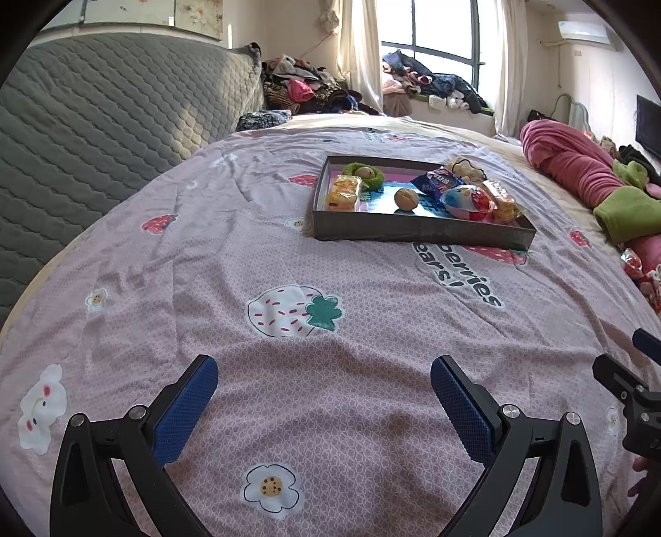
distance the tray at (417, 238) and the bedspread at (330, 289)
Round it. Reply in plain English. Straight line: 5 in.
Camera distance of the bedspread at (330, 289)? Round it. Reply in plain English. 9 in.
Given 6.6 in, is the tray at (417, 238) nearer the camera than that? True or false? False
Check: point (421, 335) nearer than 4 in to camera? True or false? False
